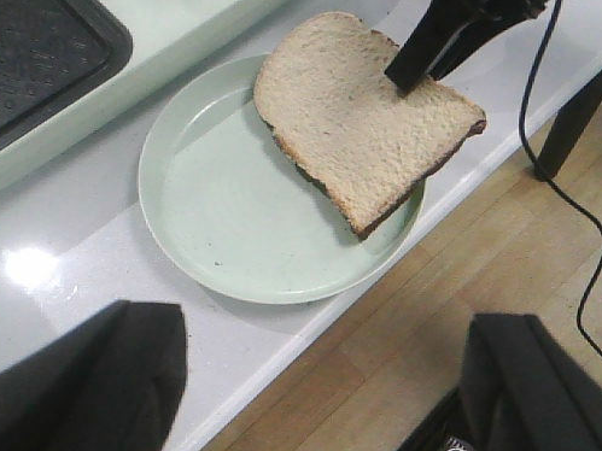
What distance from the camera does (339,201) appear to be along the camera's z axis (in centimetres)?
36.8

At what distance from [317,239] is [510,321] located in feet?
0.903

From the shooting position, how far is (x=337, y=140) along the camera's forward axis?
1.247 feet

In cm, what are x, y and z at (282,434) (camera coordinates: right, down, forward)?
(-3.1, 37.1, 106.5)

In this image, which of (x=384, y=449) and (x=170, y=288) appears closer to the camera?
(x=170, y=288)

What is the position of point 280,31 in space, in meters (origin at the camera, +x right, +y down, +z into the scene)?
(-0.016, -0.149, 0.454)

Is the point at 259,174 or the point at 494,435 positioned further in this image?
the point at 259,174

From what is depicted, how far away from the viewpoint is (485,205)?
1235 mm

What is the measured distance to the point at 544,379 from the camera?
88 millimetres

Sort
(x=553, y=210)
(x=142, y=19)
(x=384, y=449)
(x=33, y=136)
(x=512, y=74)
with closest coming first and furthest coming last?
(x=33, y=136) → (x=142, y=19) → (x=512, y=74) → (x=384, y=449) → (x=553, y=210)

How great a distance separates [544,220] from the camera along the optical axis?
121.9 centimetres

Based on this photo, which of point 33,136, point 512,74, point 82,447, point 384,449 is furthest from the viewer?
point 384,449

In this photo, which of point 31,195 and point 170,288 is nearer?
point 170,288

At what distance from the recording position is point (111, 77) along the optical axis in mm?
366

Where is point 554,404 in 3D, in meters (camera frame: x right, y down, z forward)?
(0.036, 0.025, 0.083)

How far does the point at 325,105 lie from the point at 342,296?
125 mm

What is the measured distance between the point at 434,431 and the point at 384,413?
9.7cm

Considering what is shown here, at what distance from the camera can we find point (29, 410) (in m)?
0.076

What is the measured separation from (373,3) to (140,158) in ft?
0.735

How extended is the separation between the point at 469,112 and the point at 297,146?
0.367 feet

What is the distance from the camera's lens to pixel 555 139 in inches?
43.99

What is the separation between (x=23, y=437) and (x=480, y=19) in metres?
0.314

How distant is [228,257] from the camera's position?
1.225 feet
